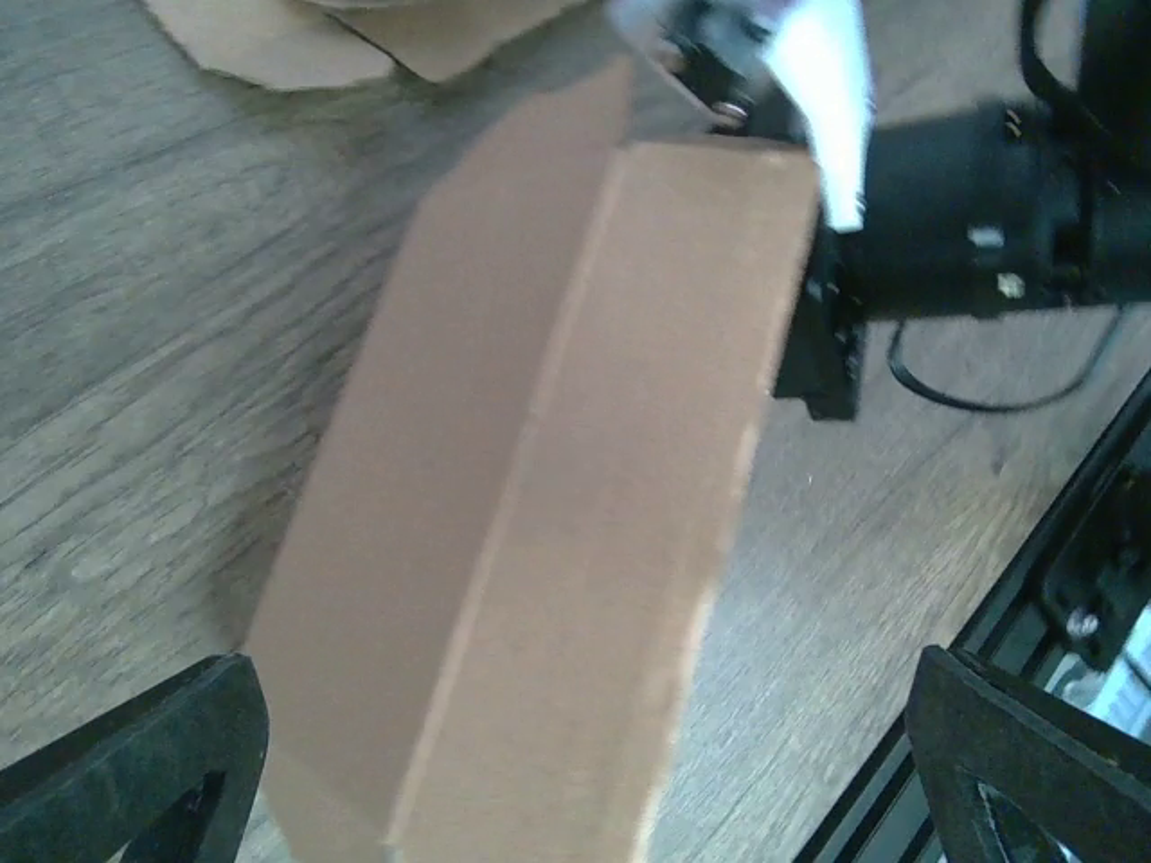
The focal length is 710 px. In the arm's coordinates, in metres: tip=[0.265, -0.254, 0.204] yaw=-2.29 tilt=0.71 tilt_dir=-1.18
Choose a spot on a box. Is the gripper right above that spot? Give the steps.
Box: at (486, 603)
Going straight down, the gripper lands at: (491, 651)
Error right in the picture ≈ -0.001 m
Error up in the picture ≈ 0.010 m
Picture right, in the arm's axes = (cos(yaw), sin(yaw)) = (cos(-2.29), sin(-2.29)) = (-0.659, -0.752)
Picture up, in the arm's axes = (-sin(yaw), cos(yaw)) = (0.752, -0.659)
Move = error right * picture right + error up * picture up = -0.001 * (-0.659, -0.752) + 0.010 * (0.752, -0.659) = (0.008, -0.006) m
New position = tip + move = (0.265, -0.254) + (0.008, -0.006) = (0.273, -0.260) m
Distance to move = sqrt(0.008^2 + (-0.006)^2) = 0.010 m
Lined up (within 0.02 m)? 0.010 < 0.02, so yes
